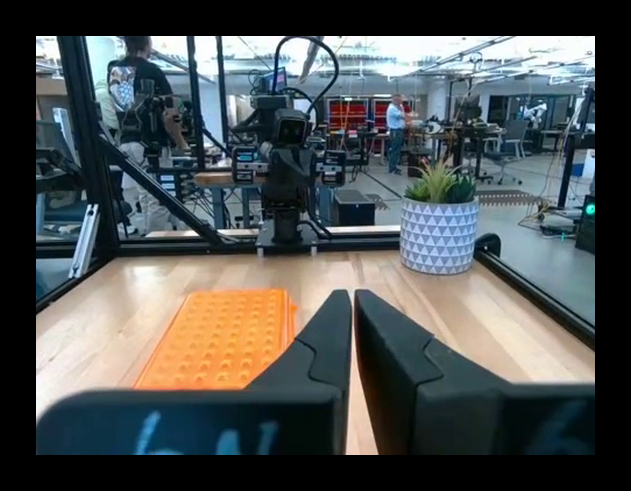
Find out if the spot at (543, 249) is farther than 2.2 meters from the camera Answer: Yes.
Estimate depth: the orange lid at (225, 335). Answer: About 0.37 meters.
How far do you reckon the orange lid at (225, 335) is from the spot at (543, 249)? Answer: About 3.64 meters.
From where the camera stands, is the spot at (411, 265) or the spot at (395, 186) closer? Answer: The spot at (411, 265).
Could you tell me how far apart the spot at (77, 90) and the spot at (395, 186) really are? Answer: About 3.90 meters.
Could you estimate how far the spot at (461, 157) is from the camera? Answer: About 4.68 meters.
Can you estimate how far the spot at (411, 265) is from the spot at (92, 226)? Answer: About 0.60 meters.
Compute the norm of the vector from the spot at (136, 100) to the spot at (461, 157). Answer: About 3.78 meters.
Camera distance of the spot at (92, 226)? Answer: About 0.72 meters.
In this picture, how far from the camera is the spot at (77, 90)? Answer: About 0.67 meters.
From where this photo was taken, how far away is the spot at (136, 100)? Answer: About 2.26 meters.
